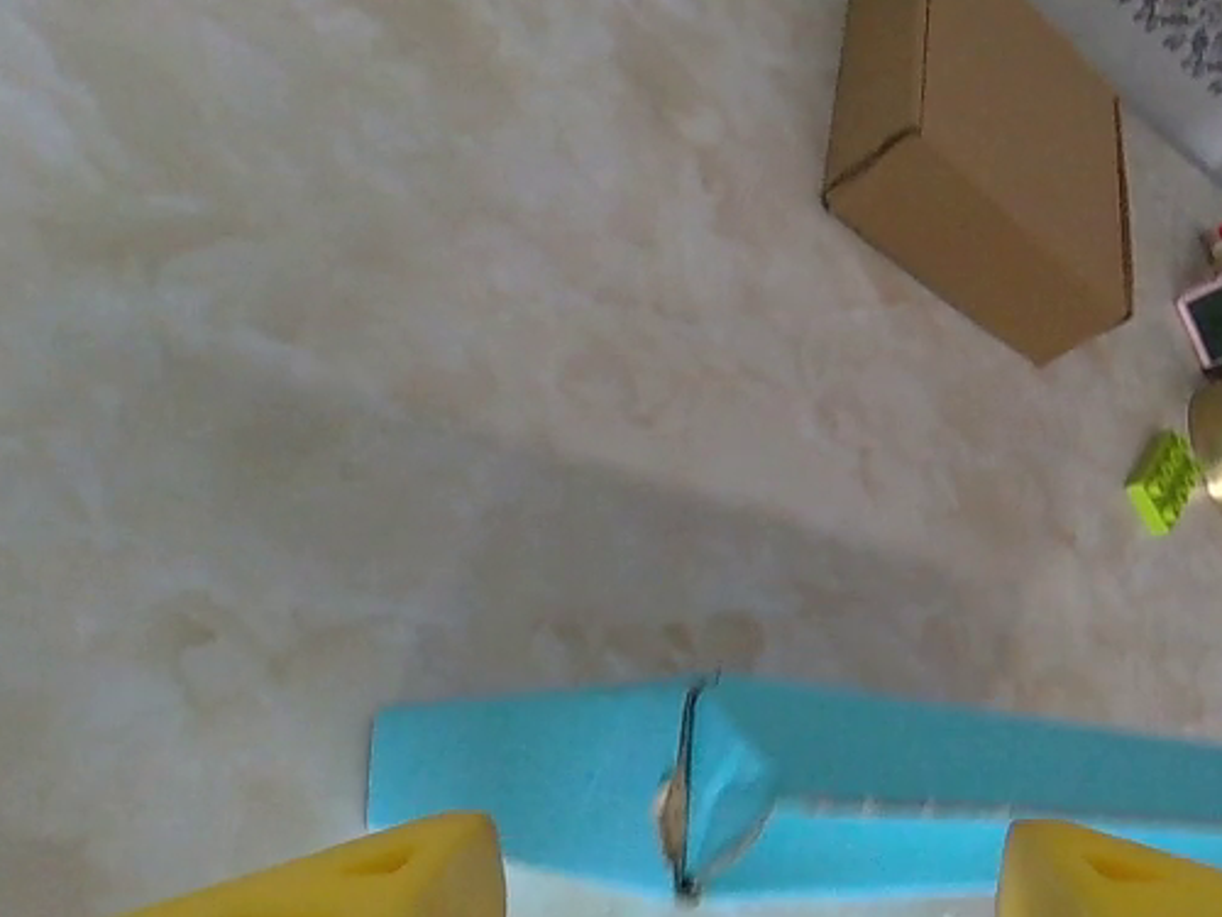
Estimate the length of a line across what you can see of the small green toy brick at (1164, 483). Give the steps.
True size ~ 3.5 cm
Opposite edges: (1134, 465), (1189, 498)
Size in the image = sqrt((1189 - 1134)**2 + (498 - 465)**2) = 64 px
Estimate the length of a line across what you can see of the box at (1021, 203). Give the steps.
True size ~ 19.0 cm
Opposite edges: (846, 18), (1127, 314)
Size in the image = sqrt((1127 - 846)**2 + (314 - 18)**2) = 408 px
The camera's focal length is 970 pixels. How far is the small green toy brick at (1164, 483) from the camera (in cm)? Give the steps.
Distance = focal length * true size / size in the image = 970 * 3.5 / 64 = 53.0 cm
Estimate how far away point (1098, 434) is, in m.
0.497
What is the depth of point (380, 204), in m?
0.274
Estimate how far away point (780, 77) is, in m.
0.413
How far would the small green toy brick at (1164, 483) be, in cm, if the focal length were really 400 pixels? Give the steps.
Distance = focal length * true size / size in the image = 400 * 3.5 / 64 = 21.9 cm
